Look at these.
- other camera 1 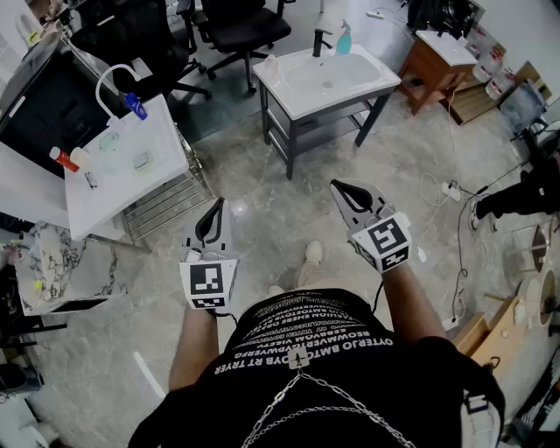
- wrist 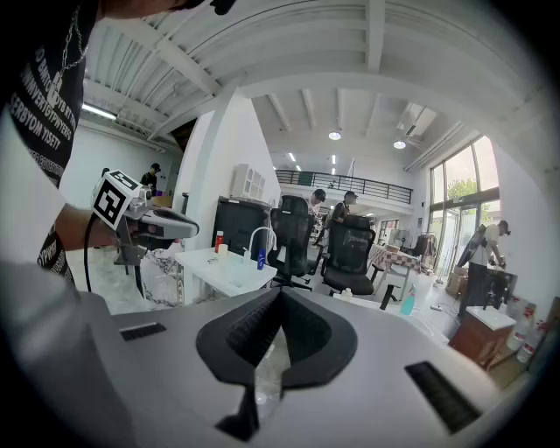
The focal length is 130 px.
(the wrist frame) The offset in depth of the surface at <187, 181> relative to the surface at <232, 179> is -2.7 ft.
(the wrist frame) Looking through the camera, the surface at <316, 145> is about 20.7 ft away.
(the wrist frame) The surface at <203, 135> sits 5.9 ft from the camera.
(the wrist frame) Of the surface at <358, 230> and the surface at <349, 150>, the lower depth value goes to the surface at <358, 230>.
